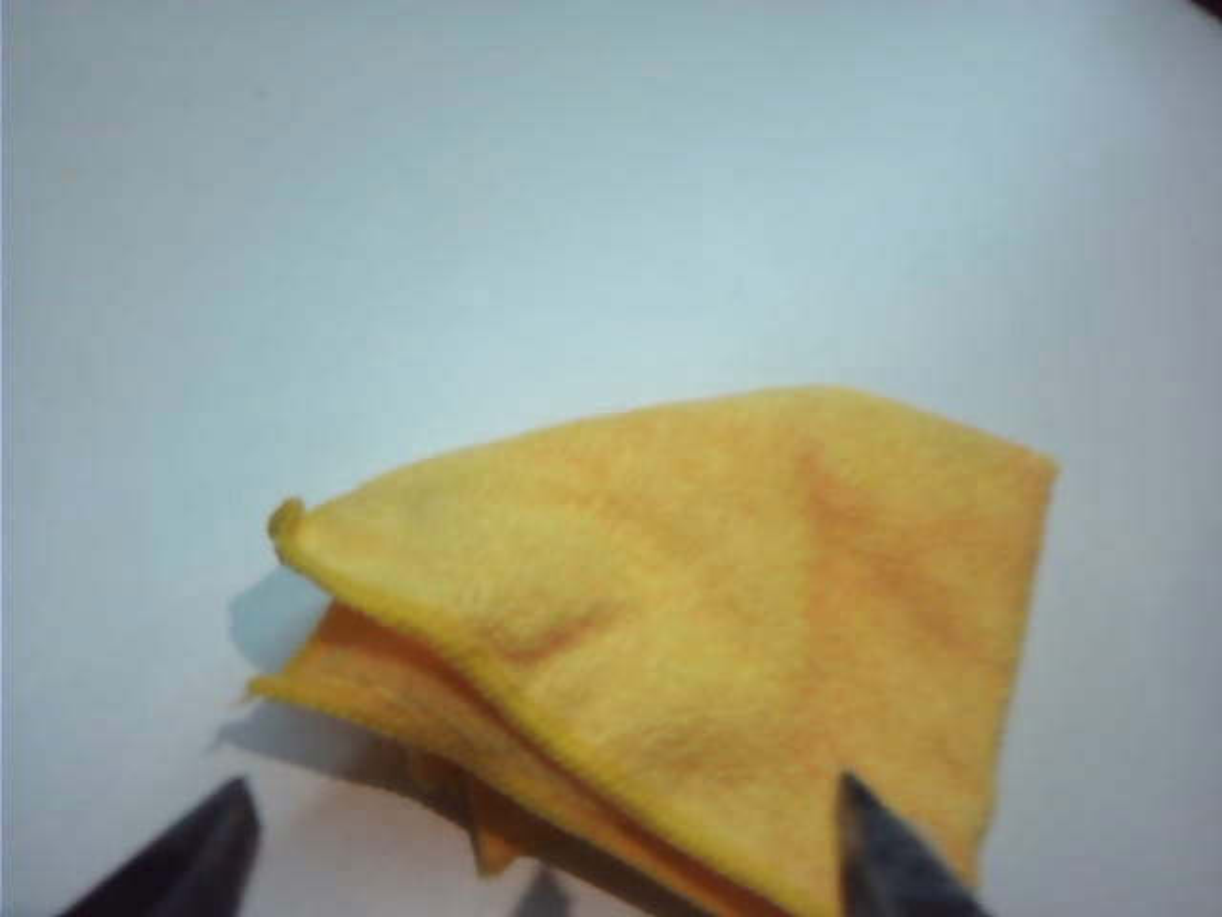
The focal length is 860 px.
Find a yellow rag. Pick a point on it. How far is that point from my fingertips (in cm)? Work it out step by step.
Where the fingertips would meet: pixel (542, 808), depth ≈ 9.5 cm
Yellow rag: pixel (655, 619), depth ≈ 17.1 cm
Forward = object depth - fingertip depth = 17.1 - 9.5 = 7.6 cm
Right of the fingertips ≈ 1.5 cm
Down from the fingertips ≈ -0.6 cm
Total distance = sqrt(forward^2 + right^2 + down^2) = sqrt(7.6^2 + 1.5^2 + (-0.6)^2) = 7.8 cm
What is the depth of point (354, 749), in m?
0.18
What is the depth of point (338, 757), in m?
0.17
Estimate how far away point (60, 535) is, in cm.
18.2
